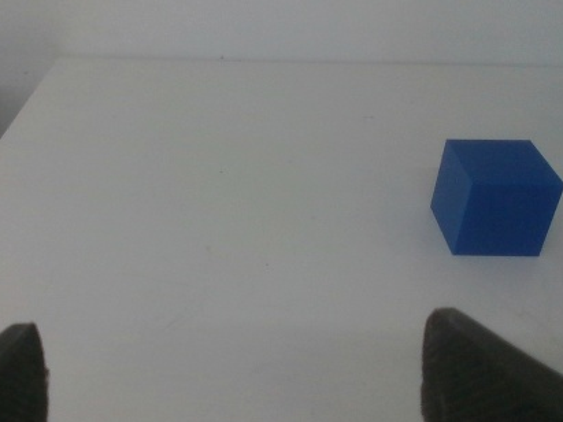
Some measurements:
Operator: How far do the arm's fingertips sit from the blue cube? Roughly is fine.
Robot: The blue cube sits 26 centimetres from the gripper's fingertips.
